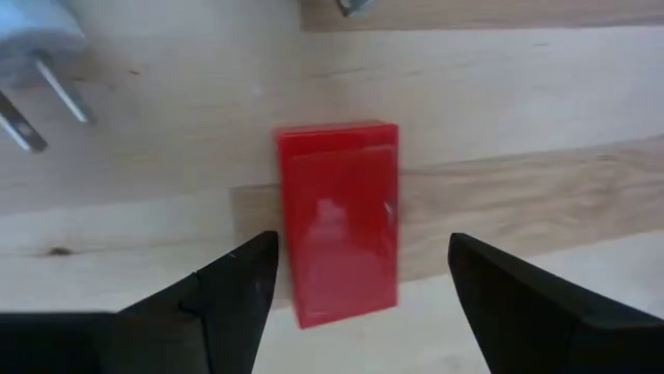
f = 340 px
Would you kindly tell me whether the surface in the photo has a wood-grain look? Yes, it does.
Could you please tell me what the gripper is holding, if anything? The gripper does not appear to be holding anything.
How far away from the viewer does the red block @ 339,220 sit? The red block @ 339,220 lies at roughly 9.5 centimetres from the camera.
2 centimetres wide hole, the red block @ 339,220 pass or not nope
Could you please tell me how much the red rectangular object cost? I'm sorry, but I can't tell its price from a photo.
